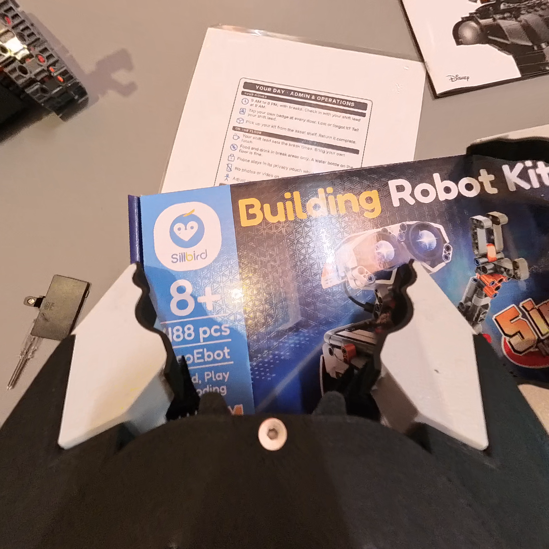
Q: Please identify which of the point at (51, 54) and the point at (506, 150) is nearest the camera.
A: The point at (506, 150) is in front.
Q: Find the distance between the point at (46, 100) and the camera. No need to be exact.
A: It's about 20 cm away.
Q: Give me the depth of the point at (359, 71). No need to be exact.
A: 22 cm from the camera.
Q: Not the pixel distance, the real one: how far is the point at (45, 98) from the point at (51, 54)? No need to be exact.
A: Approximately 3 cm.
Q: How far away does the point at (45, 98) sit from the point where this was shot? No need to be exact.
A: I'd estimate 20 cm.
